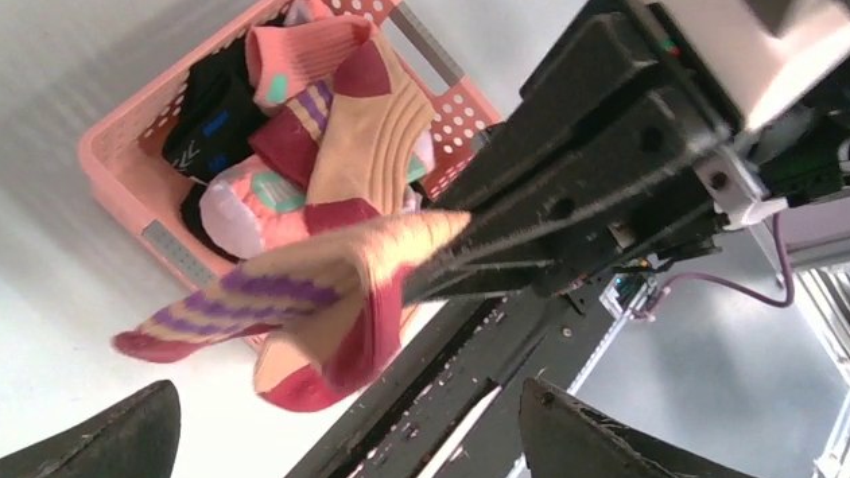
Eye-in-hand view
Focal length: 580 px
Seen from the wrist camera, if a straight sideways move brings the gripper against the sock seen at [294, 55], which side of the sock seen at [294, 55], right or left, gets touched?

Right

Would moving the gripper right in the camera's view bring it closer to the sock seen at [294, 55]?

No

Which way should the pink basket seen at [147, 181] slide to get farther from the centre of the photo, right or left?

Left

